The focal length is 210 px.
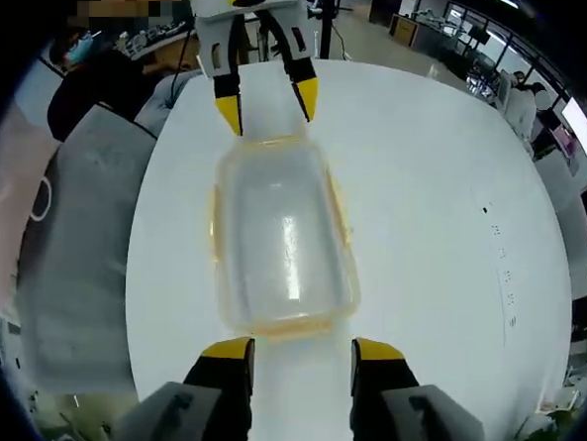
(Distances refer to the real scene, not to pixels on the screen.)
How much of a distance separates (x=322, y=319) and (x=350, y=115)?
0.33 metres

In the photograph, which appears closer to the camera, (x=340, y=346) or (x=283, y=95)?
(x=340, y=346)

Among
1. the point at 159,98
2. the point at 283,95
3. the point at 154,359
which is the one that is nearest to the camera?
the point at 154,359

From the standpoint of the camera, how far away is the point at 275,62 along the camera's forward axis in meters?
0.44

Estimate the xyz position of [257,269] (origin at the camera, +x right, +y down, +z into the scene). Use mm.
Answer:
(-40, 54, 225)

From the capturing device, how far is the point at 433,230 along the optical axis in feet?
0.79

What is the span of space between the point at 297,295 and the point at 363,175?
0.18 m

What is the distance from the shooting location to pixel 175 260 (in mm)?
230

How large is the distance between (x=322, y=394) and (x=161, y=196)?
0.34 m

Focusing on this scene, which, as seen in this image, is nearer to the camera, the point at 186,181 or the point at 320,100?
the point at 186,181

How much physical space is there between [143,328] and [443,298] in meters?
0.39

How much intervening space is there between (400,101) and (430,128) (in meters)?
0.09

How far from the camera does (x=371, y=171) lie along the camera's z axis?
278 millimetres

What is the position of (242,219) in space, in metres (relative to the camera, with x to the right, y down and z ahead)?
(-0.063, -0.002, 0.250)

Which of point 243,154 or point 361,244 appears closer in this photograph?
point 361,244

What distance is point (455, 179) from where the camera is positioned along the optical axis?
0.914ft

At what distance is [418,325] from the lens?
191 millimetres

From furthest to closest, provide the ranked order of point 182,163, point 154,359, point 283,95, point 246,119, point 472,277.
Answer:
point 283,95, point 246,119, point 182,163, point 472,277, point 154,359

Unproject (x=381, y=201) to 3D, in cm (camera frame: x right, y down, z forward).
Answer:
(11.6, -2.6, 25.8)

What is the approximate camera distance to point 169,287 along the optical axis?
0.21 metres

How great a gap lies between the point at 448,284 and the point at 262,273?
0.24 m

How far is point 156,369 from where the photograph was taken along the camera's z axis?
6.66 inches

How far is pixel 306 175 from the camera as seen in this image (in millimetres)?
275
